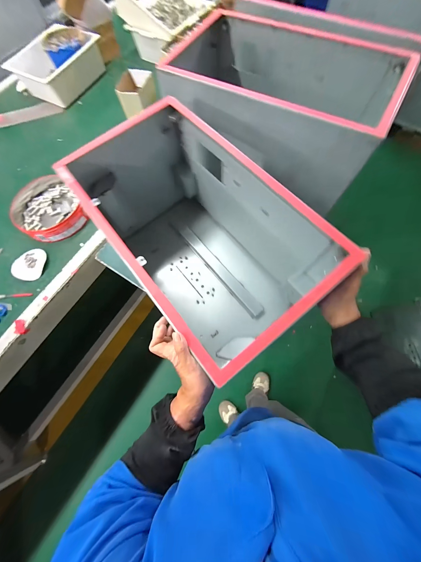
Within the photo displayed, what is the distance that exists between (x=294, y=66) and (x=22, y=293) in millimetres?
1077

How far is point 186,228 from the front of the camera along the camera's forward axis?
71.4 cm

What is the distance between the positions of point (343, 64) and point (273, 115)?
1.004ft

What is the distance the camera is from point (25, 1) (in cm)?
103.3

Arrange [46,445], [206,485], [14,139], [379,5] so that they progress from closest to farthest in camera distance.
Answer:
[206,485]
[379,5]
[14,139]
[46,445]

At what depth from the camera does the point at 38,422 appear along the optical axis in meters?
1.115

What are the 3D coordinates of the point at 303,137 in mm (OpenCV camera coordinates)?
(193, -295, 438)

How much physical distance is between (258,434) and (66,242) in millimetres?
788

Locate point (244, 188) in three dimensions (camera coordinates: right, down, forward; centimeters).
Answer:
(7.5, -20.4, 46.4)

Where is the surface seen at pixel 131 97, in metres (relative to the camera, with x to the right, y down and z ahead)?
(-0.287, -0.672, 0.776)

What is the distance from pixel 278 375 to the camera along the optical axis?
1138 mm

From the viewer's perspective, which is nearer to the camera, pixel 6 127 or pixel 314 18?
pixel 314 18

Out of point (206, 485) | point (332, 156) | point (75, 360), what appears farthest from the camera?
point (75, 360)

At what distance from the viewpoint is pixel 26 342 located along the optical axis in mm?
662

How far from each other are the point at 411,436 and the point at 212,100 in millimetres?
695

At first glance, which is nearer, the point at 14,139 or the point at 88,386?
the point at 14,139

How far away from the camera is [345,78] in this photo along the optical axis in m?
0.561

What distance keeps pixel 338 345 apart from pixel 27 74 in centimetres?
147.5

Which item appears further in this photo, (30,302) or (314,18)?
(30,302)

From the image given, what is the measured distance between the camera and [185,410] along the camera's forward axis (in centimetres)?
30.6

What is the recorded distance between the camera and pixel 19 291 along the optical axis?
2.248ft

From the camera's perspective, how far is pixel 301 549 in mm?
159

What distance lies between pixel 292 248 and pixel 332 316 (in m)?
0.173
